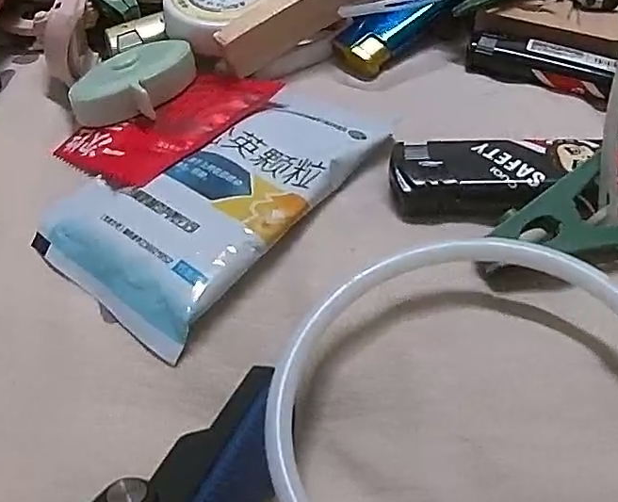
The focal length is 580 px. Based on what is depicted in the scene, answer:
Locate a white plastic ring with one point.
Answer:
(482, 429)

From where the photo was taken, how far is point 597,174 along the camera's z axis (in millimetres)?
132

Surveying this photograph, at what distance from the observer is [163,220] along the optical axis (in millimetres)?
146

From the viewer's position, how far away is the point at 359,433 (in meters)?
0.111

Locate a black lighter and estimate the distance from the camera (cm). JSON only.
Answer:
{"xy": [515, 174], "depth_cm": 14.6}

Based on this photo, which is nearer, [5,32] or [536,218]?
[536,218]

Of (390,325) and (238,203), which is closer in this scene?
(390,325)

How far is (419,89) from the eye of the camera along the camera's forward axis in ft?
0.640

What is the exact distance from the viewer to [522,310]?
0.414ft

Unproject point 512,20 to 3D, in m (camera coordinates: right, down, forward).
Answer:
(0.075, -0.090, 0.201)

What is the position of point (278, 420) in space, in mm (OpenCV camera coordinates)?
(-7, 32, 108)

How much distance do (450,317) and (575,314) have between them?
1.17 inches

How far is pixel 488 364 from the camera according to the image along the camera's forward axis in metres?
0.118

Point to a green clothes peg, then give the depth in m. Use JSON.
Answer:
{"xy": [572, 217], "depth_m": 0.129}

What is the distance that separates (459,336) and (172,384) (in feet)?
0.211

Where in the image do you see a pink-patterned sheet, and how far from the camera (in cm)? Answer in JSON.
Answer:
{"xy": [16, 405], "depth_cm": 12.1}

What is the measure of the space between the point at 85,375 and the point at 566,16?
0.689ft

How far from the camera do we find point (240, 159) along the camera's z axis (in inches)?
6.41

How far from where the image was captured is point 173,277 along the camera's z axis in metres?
0.134

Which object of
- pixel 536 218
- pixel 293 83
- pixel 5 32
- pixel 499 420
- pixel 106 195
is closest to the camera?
pixel 499 420

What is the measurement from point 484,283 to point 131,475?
0.300 ft
